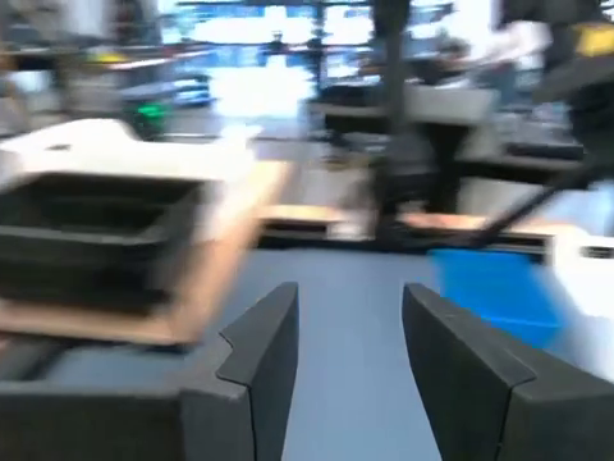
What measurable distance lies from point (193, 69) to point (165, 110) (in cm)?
59.5

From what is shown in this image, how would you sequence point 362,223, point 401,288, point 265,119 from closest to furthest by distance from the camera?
1. point 401,288
2. point 362,223
3. point 265,119

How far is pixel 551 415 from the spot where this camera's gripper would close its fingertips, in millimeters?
64

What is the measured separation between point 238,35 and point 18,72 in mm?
2315

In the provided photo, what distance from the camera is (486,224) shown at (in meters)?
0.65

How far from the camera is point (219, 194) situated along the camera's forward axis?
14.22 inches

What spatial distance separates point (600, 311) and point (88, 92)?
5285mm

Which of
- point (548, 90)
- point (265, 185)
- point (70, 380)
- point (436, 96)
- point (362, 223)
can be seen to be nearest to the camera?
point (548, 90)

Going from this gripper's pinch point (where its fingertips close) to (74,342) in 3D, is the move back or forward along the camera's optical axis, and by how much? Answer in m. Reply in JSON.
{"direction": "forward", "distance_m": 0.155}

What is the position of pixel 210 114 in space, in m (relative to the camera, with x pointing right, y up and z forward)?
(-1.191, 1.428, 5.126)

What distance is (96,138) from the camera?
0.34 metres

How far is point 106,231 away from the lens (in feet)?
1.13

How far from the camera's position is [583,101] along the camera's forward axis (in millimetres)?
318

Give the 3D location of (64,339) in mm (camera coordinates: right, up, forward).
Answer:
(-155, -70, 264)

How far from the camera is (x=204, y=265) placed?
339 millimetres

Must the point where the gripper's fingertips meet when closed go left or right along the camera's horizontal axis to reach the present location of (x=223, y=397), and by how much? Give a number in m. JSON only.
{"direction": "left", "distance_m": 0.022}

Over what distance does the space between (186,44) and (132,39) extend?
60.4 centimetres

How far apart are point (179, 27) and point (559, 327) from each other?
5308 mm

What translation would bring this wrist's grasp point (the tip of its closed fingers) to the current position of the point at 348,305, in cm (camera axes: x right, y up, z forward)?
(4.4, -7.9, 44.0)

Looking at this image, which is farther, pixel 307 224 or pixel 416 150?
pixel 307 224

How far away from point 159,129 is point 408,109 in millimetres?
4736

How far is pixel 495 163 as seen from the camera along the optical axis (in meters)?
0.99

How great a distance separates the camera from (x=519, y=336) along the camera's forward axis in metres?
0.44

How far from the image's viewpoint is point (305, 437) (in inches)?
14.46

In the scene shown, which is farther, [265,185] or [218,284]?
[265,185]

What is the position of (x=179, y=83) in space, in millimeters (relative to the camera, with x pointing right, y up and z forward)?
(-1553, 1788, 5066)

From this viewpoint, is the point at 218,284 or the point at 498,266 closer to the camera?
the point at 218,284
